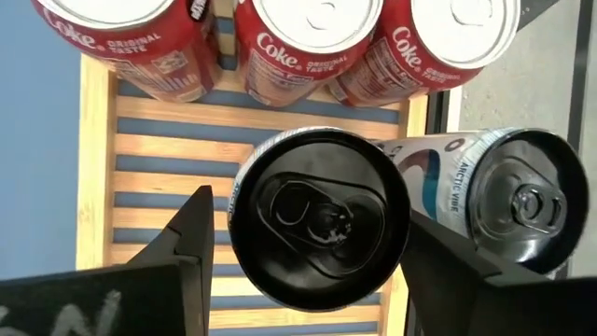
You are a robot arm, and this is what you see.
Straight-line distance, the silver can at pixel (x=504, y=190) to the black-topped can at pixel (x=320, y=217): 6.9 centimeters.
Comparing the silver can at pixel (x=504, y=190) with the black-topped can at pixel (x=320, y=217), the object at greater depth is the silver can.
In this image, the depth of pixel (x=145, y=113) is roughly 21.0 centimeters.
